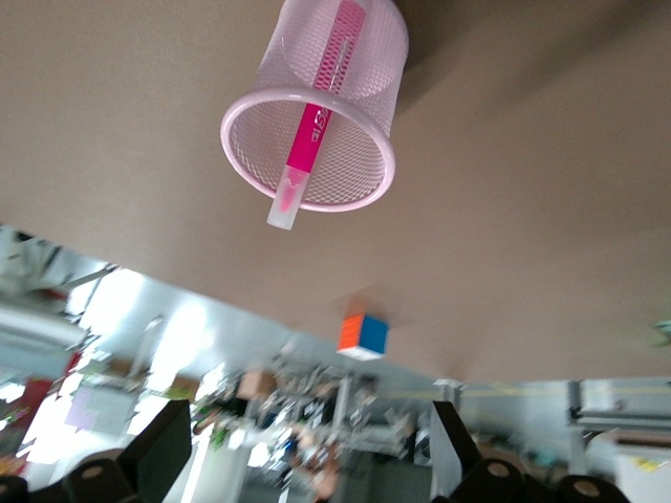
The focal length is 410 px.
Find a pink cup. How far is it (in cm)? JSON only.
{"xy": [367, 63], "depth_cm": 18.4}
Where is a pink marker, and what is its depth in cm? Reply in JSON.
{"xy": [314, 140], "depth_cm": 22.1}
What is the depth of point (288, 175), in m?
0.224
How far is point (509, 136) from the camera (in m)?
0.285
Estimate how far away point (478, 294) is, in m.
0.538
